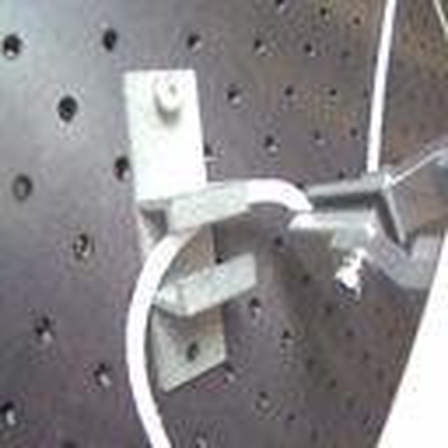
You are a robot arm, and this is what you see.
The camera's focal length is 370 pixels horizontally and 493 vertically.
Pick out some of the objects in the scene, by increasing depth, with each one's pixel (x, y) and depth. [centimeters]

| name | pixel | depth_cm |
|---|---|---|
| silver screw | [166, 92] | 12.6 |
| metal bracket | [166, 131] | 13.2 |

